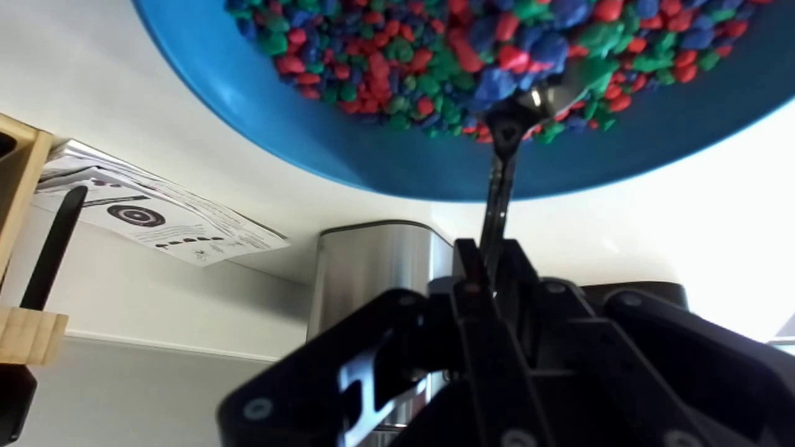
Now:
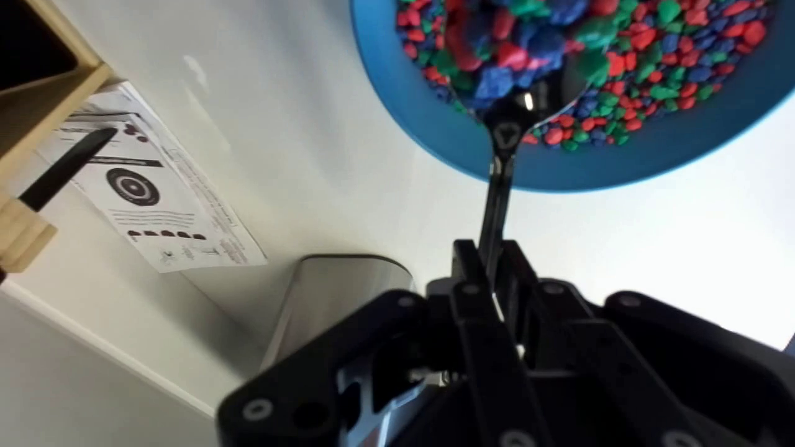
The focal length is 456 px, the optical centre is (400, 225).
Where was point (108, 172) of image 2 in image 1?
[108, 210]
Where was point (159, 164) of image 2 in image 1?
[145, 197]
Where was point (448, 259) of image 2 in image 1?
[463, 212]
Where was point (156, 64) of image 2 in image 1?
[86, 120]
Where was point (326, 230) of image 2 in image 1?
[331, 211]
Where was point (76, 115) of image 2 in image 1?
[45, 179]
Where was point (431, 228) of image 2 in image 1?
hidden
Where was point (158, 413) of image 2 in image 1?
[246, 379]
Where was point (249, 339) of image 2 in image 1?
[308, 290]
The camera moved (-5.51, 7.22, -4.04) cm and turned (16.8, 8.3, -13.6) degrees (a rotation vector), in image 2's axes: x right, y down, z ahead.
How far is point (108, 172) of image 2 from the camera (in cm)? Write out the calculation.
Match in image 1: (108, 210)
Lens distortion: small
Corrected for the turn = (108, 210) rotated by (-16.8, -8.3, 13.6) degrees = (-2, 264)
Disparity in x = -2 - 108 = -110 px
Pixels from centre = -2 - 400 = -402 px
Depth = (focal length × move right - pixels from centre × move ahead) / disparity = (456 × (-5.51) - (-402) × (-4.04)) / (-110) = (-2512.56 - 1624.08) / (-110) = -4136.64 / (-110) = 37.6 cm
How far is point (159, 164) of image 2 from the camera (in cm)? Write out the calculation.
Match in image 1: (145, 197)
Lens distortion: small
Corrected for the turn = (145, 197) rotated by (-16.8, -8.3, 13.6) degrees = (48, 260)
Disparity in x = 48 - 159 = -111 px
Pixels from centre = 48 - 400 = -352 px
Depth = (focal length × move right - pixels from centre × move ahead) / disparity = (456 × (-5.51) - (-352) × (-4.04)) / (-111) = (-2512.56 - 1422.08) / (-111) = -3934.64 / (-111) = 35.4 cm
